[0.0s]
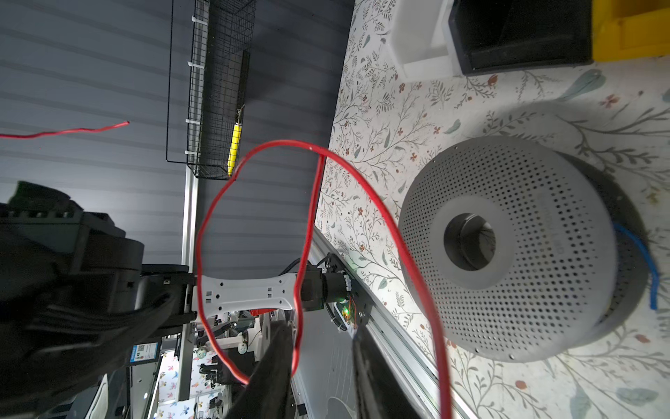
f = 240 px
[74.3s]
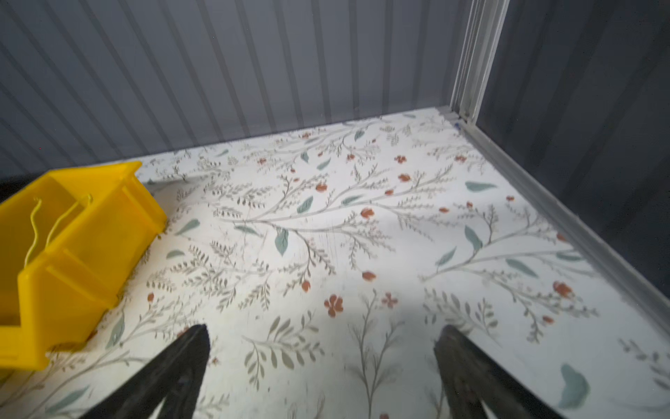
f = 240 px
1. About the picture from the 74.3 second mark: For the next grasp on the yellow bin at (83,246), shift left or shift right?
left
